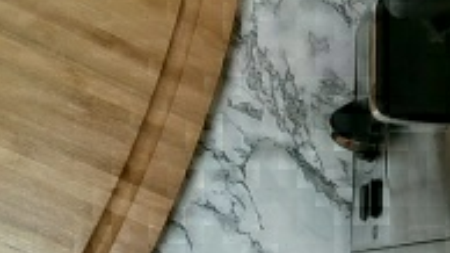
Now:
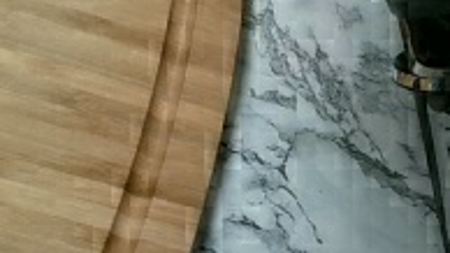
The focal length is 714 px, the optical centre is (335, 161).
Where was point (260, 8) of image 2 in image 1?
[247, 30]
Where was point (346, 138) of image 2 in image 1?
[297, 148]
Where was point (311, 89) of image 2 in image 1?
[276, 104]
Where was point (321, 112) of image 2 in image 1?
[280, 125]
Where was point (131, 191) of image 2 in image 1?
[124, 179]
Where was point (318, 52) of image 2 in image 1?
[288, 73]
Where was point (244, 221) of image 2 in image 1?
[207, 205]
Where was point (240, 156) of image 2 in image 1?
[211, 153]
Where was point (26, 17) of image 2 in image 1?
[59, 29]
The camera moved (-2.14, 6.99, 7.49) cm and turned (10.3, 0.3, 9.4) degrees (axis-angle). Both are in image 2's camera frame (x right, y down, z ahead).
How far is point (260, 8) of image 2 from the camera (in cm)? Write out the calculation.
Same point in image 1: (247, 30)
Lens distortion: small
Without the rotation = (247, 30) rotated by (-10.3, -0.3, -9.4) degrees = (235, 175)
Shift in y = 175 - 8 = 167 px
Pixels from centre = 175 - 161 = 14 px
Depth = (focal length * move down - pixels from centre * move ahead) / shift = (714 * 6.99 - 14 * 7.49) / 167 = (4990.86 - 104.86) / 167 = 4886 / 167 = 29.3 cm
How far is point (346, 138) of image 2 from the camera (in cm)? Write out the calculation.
Same point in image 1: (297, 148)
Lens distortion: small
Without the rotation = (297, 148) rotated by (-10.3, -0.3, -9.4) degrees = (302, 284)
Shift in y = 284 - 138 = 146 px
Pixels from centre = 284 - 161 = 123 px
Depth = (focal length * move down - pixels from centre * move ahead) / shift = (714 * 6.99 - 123 * 7.49) / 146 = (4990.86 - 921.27) / 146 = 4069.59 / 146 = 27.9 cm
